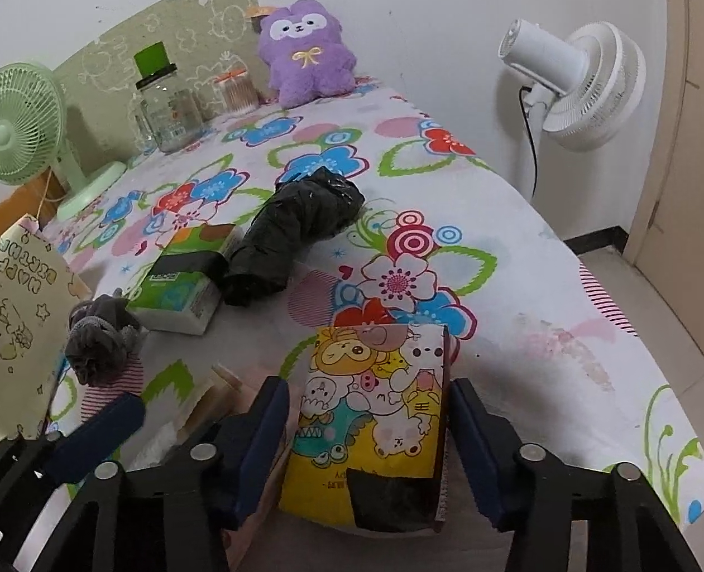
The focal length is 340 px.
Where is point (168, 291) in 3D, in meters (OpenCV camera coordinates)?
(-0.102, 0.002, 0.173)

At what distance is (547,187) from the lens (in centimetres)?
85.0

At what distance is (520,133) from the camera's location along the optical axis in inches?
28.10

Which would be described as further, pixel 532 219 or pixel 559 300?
pixel 532 219

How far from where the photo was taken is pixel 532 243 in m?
0.174

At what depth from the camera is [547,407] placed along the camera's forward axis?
4.41 inches

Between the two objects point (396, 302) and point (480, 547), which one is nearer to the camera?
point (480, 547)

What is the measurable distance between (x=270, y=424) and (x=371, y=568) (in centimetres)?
6.2

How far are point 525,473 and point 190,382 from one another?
0.156 m

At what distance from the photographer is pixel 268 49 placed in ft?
1.464

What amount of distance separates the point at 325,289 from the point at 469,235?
0.286 ft

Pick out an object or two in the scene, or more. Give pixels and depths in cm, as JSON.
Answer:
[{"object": "yellow cartoon tissue pack", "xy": [376, 418], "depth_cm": 10.2}]

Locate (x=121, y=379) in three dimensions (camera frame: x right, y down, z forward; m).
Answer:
(-0.139, 0.054, 0.168)

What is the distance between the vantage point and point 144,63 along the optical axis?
37.7 centimetres

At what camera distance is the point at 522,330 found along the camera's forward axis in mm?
139

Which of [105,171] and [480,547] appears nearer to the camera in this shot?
[480,547]

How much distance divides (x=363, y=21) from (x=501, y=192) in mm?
532

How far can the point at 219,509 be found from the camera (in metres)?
0.060
